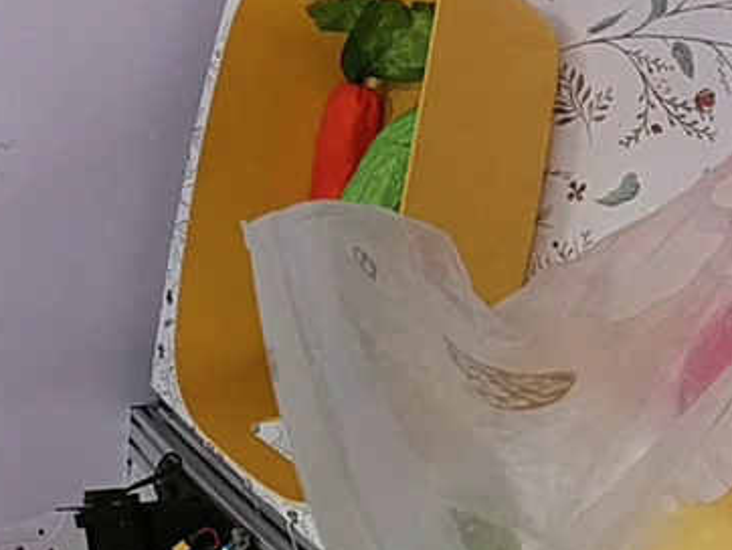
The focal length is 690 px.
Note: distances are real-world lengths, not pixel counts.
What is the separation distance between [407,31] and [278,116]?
10.9 cm

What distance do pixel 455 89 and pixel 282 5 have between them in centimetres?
19.9

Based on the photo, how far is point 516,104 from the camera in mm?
339

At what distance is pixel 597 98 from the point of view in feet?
1.163

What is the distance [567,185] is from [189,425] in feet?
1.617

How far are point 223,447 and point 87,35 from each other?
0.520m

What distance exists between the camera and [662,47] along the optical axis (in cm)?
32.4

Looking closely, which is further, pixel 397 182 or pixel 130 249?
pixel 130 249

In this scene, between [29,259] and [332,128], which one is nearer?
[332,128]

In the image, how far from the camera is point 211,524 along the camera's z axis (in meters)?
0.627

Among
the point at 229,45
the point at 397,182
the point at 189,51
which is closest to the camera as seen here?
the point at 397,182

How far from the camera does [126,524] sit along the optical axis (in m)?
0.579

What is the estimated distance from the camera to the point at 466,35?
0.993ft

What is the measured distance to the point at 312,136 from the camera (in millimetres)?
496

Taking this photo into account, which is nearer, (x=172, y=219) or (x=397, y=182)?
(x=397, y=182)

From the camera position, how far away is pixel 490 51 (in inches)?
12.51

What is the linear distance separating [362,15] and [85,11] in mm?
412

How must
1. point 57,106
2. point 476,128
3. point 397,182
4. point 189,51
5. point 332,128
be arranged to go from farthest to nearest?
point 189,51, point 57,106, point 332,128, point 397,182, point 476,128

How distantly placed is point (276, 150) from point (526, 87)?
0.663 ft

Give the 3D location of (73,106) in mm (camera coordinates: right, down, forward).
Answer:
(-326, -185, 706)

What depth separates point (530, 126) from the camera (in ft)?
1.149

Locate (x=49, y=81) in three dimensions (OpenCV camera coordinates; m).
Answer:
(-0.348, -0.207, 0.682)

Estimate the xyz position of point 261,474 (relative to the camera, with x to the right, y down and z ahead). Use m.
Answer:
(-0.060, 0.111, 0.376)
